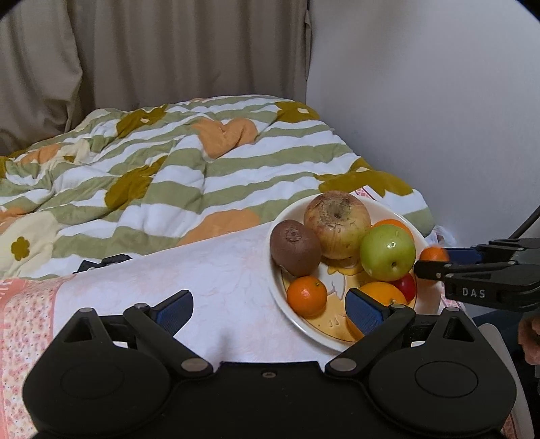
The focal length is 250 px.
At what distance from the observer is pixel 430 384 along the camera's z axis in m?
0.045

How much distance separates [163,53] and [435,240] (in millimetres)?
1349

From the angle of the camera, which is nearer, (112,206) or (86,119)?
(112,206)

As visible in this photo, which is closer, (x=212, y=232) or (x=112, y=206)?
(x=212, y=232)

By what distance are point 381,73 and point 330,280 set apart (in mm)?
822

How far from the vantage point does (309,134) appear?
800mm

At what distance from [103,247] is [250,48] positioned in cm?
116.6

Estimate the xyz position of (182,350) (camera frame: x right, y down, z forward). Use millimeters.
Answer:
(-26, 35, 69)

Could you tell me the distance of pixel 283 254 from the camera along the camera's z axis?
21.8cm

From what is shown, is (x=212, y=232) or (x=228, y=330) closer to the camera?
(x=228, y=330)

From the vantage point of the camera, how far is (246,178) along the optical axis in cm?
66.7

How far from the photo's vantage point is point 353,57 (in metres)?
0.771

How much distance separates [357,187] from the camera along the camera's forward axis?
1.698 ft

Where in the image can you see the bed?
(209, 270)

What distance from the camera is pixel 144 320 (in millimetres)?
85

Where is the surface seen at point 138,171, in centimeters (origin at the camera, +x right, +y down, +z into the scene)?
(-37.5, -18.4, 63.8)

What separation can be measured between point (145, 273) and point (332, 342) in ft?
0.670

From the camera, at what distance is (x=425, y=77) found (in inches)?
21.11
